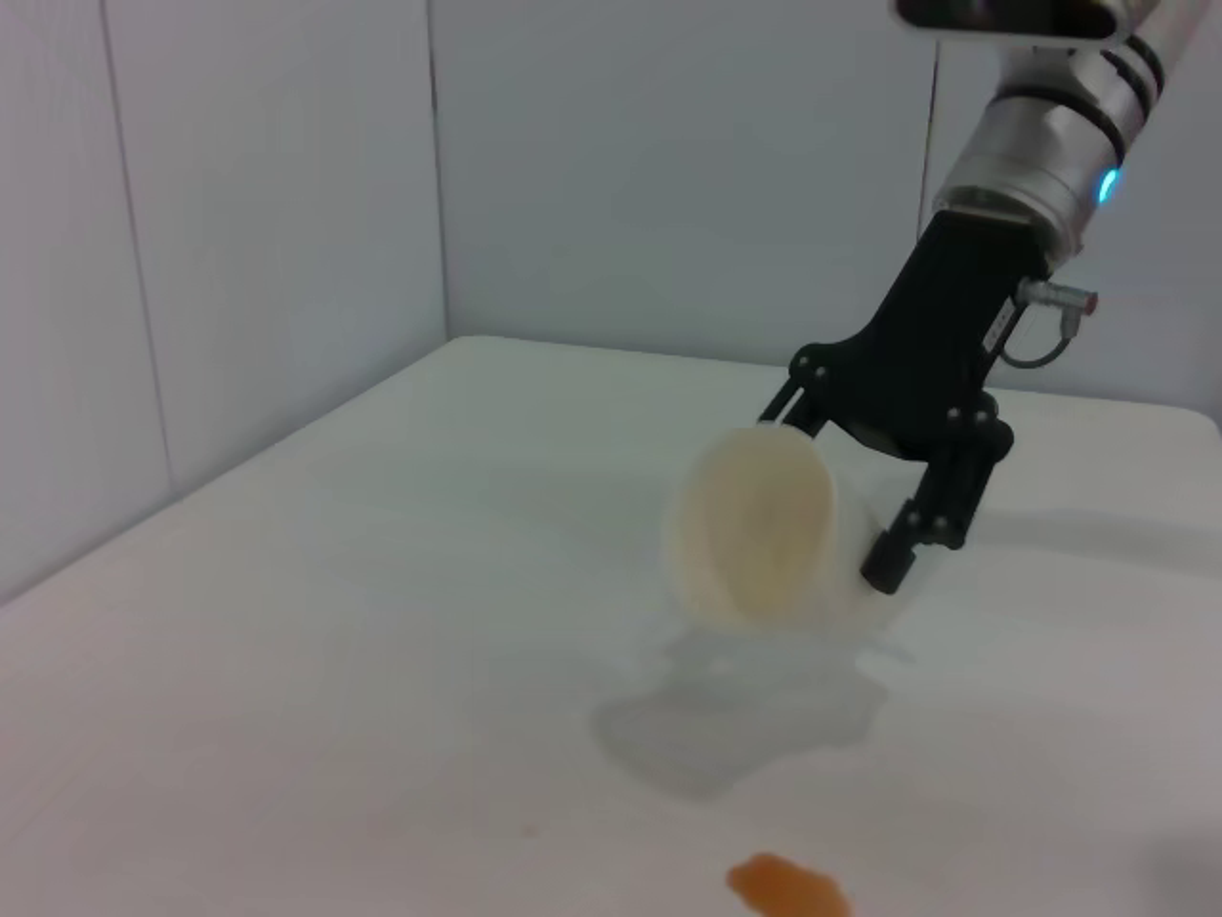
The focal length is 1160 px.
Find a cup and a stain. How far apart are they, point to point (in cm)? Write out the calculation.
Cup: at (755, 526), depth ≈ 43.0 cm
Stain: at (787, 885), depth ≈ 39.1 cm
Offset in the image plane ≈ 11.8 cm
Depth offset = 43.0 − 39.1 = 3.9 cm
Straight-line distance = √(offset in the image plane² + depth offset²) = √(11.8² + 3.9²) = 12.4 cm
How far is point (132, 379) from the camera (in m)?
0.62
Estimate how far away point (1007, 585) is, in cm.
59.2
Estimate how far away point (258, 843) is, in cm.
40.3
